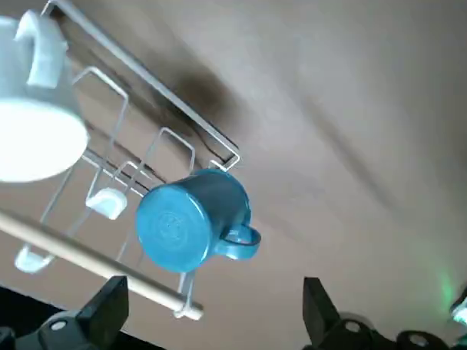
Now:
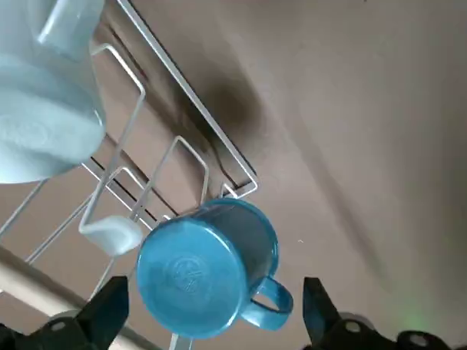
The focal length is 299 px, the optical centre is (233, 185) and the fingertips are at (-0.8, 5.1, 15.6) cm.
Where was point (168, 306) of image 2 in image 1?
[160, 251]
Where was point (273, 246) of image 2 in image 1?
[245, 203]
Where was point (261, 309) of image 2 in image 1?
[233, 244]
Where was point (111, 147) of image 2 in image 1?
[105, 141]
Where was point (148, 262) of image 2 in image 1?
[142, 220]
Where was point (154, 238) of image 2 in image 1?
[144, 202]
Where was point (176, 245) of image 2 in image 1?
[157, 205]
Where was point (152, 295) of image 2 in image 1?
[149, 245]
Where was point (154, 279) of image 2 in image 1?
[147, 232]
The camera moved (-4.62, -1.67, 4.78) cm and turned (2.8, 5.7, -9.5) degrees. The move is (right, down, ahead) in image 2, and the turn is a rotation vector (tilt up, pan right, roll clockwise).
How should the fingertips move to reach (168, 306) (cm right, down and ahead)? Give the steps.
Match in image 1: (160, 251)
Lens distortion: small
With the camera's turn undone = (160, 251) rotated by (-2.8, -5.7, 9.5) degrees = (115, 253)
Parallax in x = 115 - 168 = -53 px
Pixels from centre = 115 - 233 = -118 px
Depth = (focal length * move right - pixels from centre * move ahead) / parallax = (299 * (-4.62) - (-118) * 4.78) / (-53) = (-1381.38 - (-564.04)) / (-53) = -817.34 / (-53) = 15.4 cm
Right of the camera = (x - centre x) * depth / focal length = (168 - 233) * 15.4 / 299 = -3.3 cm
Down from the camera = (y - centre y) * depth / focal length = (306 - 185) * 15.4 / 299 = 6.2 cm
From the fingertips = (right, down, depth) - fingertips = (-3.3, 6.2, 15.4) - (-0.8, 5.1, 15.6) = (-2.5, 1.1, -0.2) cm
Would the fingertips close on that exact spot? maybe
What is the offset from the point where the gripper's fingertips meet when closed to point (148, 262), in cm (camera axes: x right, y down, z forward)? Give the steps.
Match in image 1: (142, 220)
Lens distortion: small
With the camera's turn undone = (142, 220) rotated by (-2.8, -5.7, 9.5) degrees = (102, 218)
Parallax in x = 102 - 148 = -46 px
Pixels from centre = 102 - 233 = -131 px
Depth = (focal length * move right - pixels from centre * move ahead) / parallax = (299 * (-4.62) - (-131) * 4.78) / (-46) = (-1381.38 - (-626.18)) / (-46) = -755.2 / (-46) = 16.4 cm
Right of the camera = (x - centre x) * depth / focal length = (148 - 233) * 16.4 / 299 = -4.7 cm
Down from the camera = (y - centre y) * depth / focal length = (262 - 185) * 16.4 / 299 = 4.2 cm
From the fingertips = (right, down, depth) - fingertips = (-4.7, 4.2, 16.4) - (-0.8, 5.1, 15.6) = (-3.9, -0.9, 0.8) cm
Would the fingertips close on that exact spot? maybe
